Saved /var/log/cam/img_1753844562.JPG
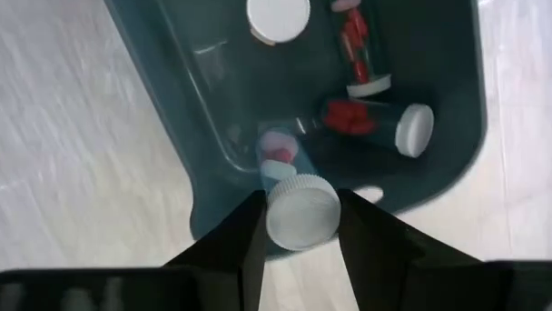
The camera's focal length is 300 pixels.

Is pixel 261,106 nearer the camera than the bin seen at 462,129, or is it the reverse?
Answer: The bin seen at 462,129
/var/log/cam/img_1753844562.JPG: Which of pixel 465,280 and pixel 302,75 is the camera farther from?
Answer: Pixel 302,75
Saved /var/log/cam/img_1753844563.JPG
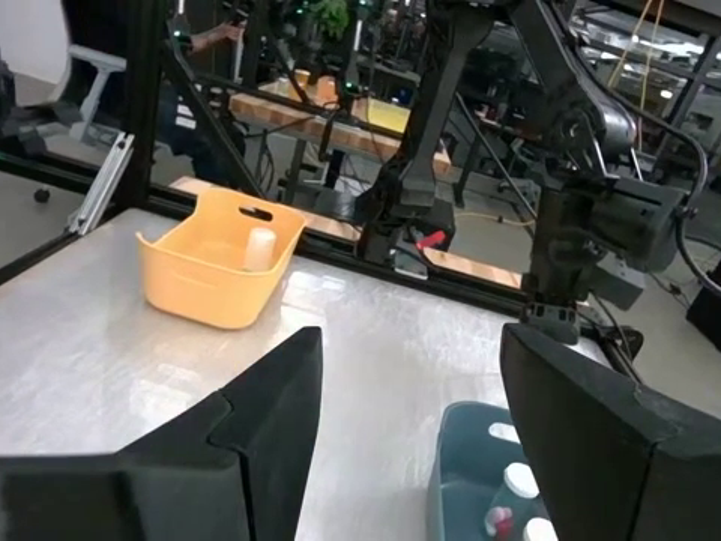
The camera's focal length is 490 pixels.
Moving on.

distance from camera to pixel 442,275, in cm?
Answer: Roughly 76.6 cm
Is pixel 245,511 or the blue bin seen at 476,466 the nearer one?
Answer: Pixel 245,511
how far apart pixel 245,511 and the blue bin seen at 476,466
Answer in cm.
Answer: Roughly 38.5 cm
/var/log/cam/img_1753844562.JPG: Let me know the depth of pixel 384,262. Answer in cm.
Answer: Roughly 6.8 cm
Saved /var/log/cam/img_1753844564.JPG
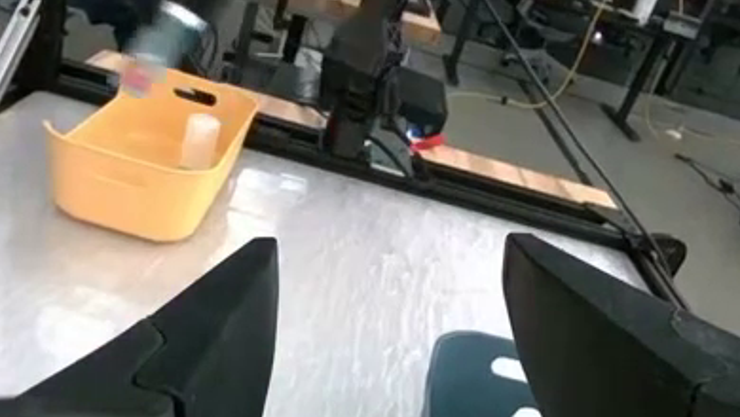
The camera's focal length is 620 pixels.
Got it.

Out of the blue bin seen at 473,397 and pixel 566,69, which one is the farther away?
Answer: Pixel 566,69
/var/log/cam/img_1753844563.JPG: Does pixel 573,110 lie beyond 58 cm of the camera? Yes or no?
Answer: No
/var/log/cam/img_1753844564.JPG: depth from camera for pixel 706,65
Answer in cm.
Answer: Roughly 453.9 cm
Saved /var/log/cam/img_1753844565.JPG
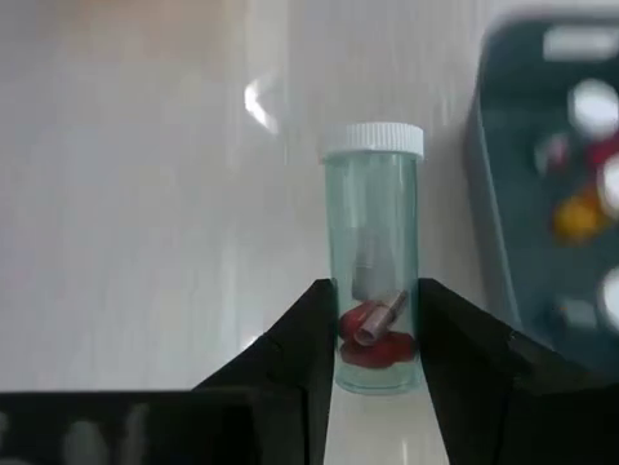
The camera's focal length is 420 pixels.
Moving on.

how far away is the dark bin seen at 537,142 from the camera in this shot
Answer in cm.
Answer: Roughly 27.6 cm
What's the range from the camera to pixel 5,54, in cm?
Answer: Roughly 30.9 cm
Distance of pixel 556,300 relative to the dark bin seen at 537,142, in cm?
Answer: Roughly 10.9 cm
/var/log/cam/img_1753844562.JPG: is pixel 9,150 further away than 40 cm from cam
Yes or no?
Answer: No
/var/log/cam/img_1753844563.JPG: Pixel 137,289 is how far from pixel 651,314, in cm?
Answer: Roughly 340.5 cm
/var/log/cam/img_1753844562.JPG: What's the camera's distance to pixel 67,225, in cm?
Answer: Roughly 20.8 cm
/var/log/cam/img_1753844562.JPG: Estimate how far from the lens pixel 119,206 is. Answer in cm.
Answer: Roughly 20.8 cm
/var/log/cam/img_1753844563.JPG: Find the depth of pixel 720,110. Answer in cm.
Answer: Roughly 411.9 cm
